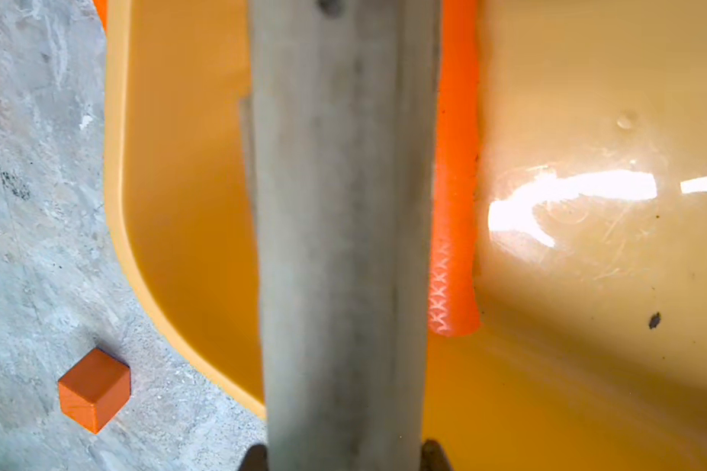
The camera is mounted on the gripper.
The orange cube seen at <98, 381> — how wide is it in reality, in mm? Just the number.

39

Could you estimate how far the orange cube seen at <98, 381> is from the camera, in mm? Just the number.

314

